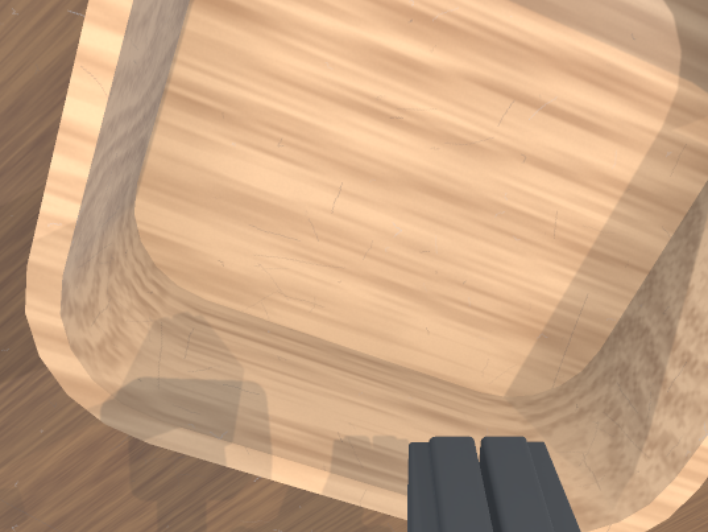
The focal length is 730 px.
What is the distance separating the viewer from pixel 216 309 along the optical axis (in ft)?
0.789

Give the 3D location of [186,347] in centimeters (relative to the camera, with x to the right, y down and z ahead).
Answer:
(-4.9, 2.4, 21.6)

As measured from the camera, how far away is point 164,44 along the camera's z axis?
0.619 ft

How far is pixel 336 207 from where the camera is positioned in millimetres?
229

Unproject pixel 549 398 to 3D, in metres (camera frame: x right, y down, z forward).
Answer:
(0.069, 0.046, 0.256)

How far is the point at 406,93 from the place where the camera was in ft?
0.702

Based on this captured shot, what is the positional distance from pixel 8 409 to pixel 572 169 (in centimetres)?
21.3

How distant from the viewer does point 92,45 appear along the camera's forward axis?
0.145 m

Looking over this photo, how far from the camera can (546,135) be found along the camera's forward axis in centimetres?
22.0

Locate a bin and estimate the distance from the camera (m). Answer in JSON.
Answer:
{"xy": [471, 203], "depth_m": 0.229}

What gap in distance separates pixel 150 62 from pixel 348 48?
0.057 meters

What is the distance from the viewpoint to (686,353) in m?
0.207

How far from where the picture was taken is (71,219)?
16.1cm
